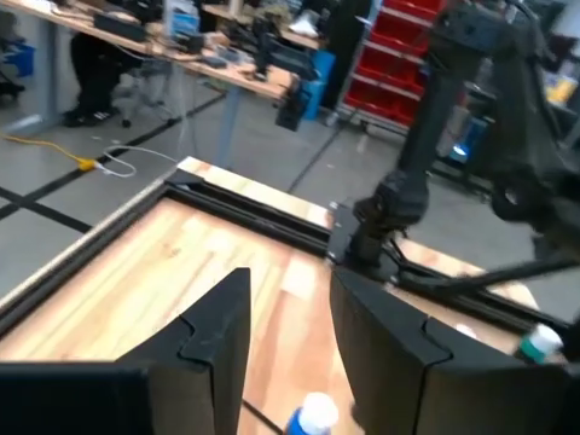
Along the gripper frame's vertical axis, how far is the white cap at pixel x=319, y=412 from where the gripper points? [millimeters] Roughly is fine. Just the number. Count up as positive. -199
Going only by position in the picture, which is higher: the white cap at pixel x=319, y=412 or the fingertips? the fingertips
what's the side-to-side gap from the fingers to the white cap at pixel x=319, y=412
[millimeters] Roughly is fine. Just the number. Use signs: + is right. +40
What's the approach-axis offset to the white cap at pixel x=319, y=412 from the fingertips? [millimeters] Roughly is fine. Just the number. 148
